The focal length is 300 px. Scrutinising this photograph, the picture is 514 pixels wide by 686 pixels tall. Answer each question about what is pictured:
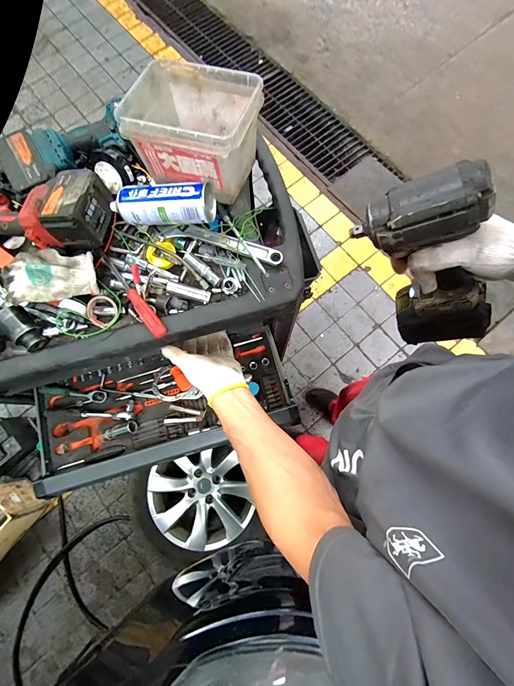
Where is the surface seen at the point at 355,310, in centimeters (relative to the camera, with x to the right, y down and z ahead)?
(50.5, -16.7, 154.4)

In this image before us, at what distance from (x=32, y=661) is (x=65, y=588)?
0.898ft

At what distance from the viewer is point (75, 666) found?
2.601 ft

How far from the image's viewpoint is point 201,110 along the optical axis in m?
0.556

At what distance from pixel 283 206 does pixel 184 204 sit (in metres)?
0.198

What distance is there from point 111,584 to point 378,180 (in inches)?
97.60

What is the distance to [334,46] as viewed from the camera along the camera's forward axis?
196.6 cm

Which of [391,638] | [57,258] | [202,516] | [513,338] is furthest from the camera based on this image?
[513,338]

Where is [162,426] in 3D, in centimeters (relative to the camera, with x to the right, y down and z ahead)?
(-21.2, 18.8, 67.4)

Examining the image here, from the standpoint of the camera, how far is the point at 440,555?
21.7 centimetres

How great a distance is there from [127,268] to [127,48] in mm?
2326

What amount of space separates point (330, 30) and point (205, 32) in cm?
84.2

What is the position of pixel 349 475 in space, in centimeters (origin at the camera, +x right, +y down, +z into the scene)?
(14.3, 20.3, 46.0)

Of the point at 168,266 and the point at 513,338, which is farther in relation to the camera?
the point at 513,338

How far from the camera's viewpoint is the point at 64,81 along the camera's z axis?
1.897 meters

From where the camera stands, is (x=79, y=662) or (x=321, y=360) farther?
(x=321, y=360)

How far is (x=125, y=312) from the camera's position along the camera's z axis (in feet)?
1.795

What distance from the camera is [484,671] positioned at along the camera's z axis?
0.151 metres

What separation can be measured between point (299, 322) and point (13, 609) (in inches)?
71.38

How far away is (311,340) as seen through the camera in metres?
1.509

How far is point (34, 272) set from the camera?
0.499 metres

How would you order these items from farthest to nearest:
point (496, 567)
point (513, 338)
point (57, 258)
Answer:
1. point (513, 338)
2. point (57, 258)
3. point (496, 567)

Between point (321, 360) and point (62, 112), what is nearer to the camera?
point (321, 360)
